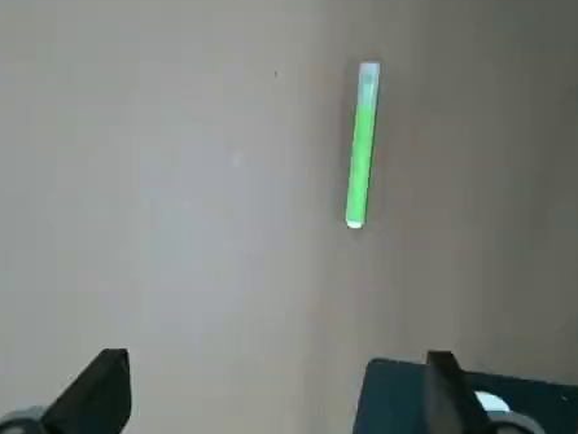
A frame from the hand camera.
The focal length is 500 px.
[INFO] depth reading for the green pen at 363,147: 15.7 inches
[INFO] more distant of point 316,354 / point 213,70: Point 316,354
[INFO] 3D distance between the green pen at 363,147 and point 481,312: 7.1 inches
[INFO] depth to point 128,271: 17.5 inches
